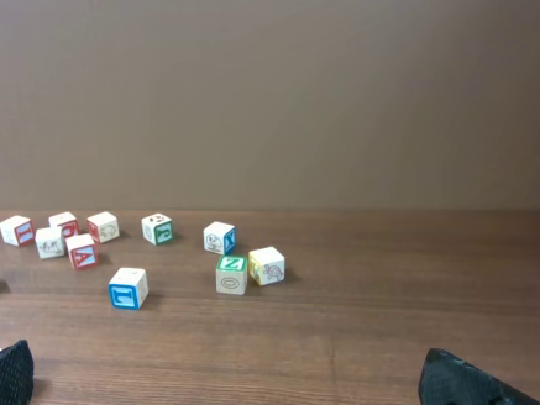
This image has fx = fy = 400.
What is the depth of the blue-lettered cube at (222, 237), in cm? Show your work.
True size ≈ 4.0 cm
Opposite edges: (204, 237), (235, 237)
Apparent size = 235 - 204 = 31 px
Distance = focal length · true size / apparent size = 400 · 4.0 / 31 = 51.6 cm
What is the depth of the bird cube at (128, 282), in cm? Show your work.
True size ≈ 4.1 cm
Opposite edges: (128, 268), (128, 308)
Apparent size = 308 - 268 = 40 px
Distance = focal length · true size / apparent size = 400 · 4.1 / 40 = 41.0 cm
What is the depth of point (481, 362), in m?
0.339
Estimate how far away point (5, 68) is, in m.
0.572
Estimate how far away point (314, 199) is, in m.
0.630
